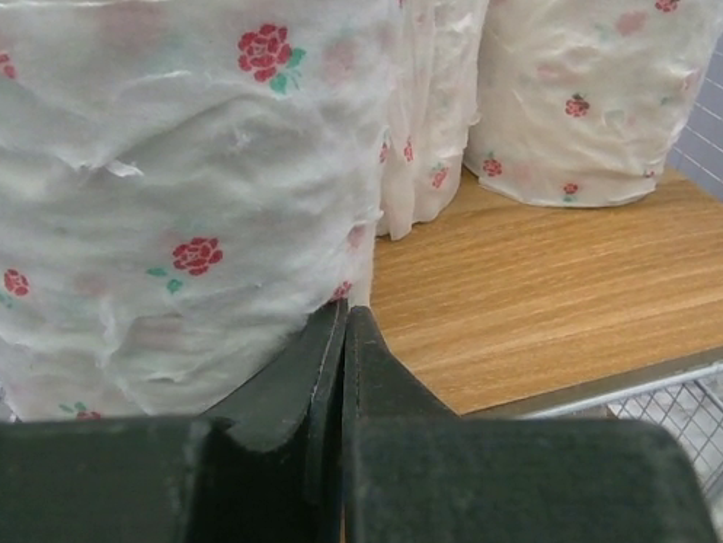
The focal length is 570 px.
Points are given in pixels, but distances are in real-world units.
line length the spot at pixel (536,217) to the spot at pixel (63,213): 19.4 centimeters.
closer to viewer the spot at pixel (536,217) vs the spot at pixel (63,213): The spot at pixel (63,213).
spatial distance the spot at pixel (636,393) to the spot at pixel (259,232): 14.2 centimeters.
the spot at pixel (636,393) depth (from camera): 18.4 centimeters.
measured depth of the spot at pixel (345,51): 9.5 centimeters.
